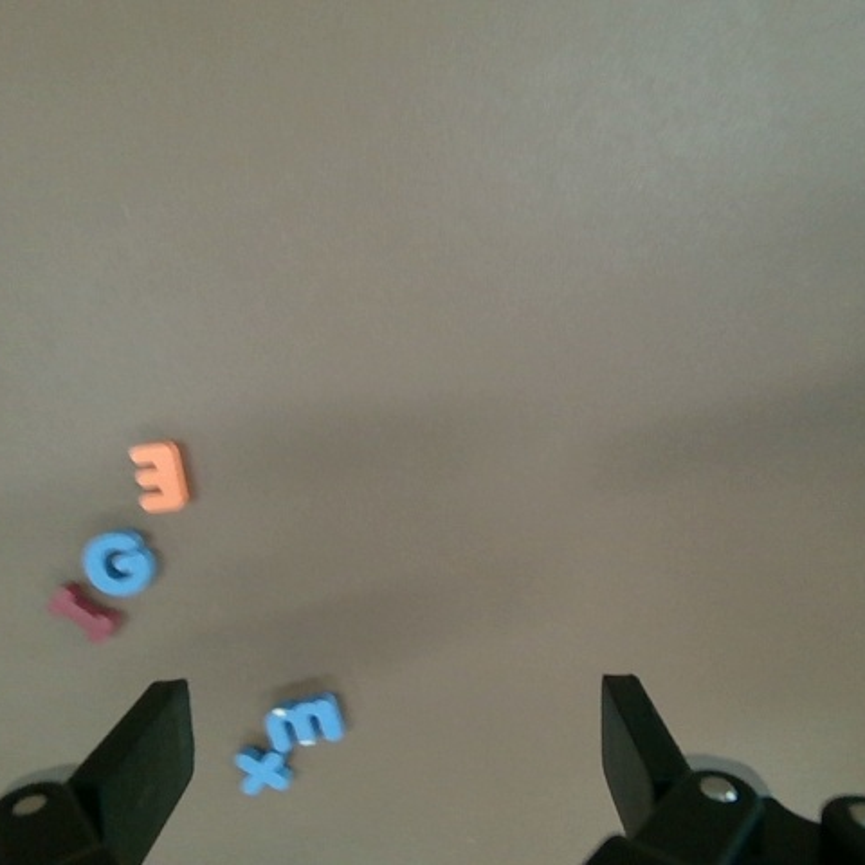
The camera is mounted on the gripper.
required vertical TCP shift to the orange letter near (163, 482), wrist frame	0.019 metres up
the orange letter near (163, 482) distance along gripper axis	0.168 metres
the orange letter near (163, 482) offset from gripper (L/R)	0.119 metres to the left
